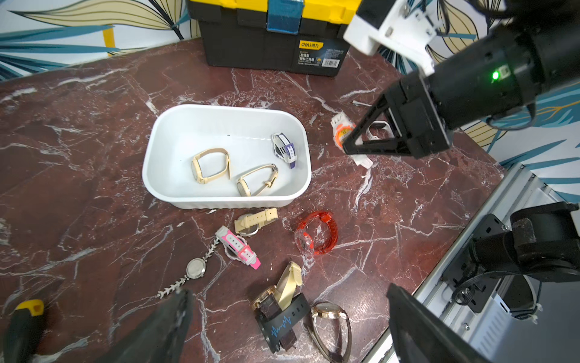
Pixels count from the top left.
- To get the white storage box @ (x=192, y=127) over to the red translucent watch, would it have to go right or left in the image?
- right
- If the robot picked up the red translucent watch, which way would it have to carry it in the image to reach the white storage box @ (x=192, y=127), down or up?
- up
